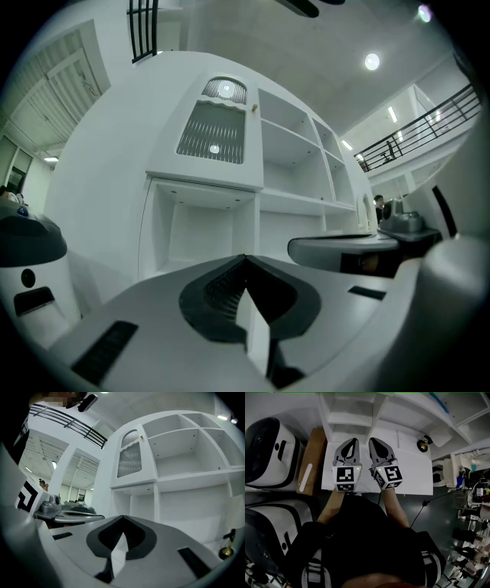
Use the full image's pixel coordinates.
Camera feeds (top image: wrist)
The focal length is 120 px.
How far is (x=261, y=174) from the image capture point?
1.017 ft

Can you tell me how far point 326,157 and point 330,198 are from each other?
287 mm

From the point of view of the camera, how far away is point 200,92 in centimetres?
33.5

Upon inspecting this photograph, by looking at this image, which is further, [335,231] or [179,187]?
[335,231]

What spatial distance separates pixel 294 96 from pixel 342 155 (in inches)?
54.51

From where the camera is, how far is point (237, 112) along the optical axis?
36.5cm

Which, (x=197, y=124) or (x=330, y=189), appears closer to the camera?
(x=197, y=124)

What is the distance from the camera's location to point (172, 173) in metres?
0.24

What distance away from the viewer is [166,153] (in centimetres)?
24.3

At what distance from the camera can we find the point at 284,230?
623 mm

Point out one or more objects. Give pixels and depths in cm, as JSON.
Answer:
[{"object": "open niche", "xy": [203, 230], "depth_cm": 47.6}]

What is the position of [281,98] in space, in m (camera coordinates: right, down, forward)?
(0.237, -0.615, 0.571)

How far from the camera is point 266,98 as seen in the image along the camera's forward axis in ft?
1.88

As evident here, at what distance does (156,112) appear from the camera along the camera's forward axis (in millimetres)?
564

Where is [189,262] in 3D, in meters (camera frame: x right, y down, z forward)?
(-0.226, 0.271, 0.417)

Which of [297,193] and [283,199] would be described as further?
[297,193]

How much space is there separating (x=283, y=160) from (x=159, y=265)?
0.78m

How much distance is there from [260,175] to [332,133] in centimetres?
89.8
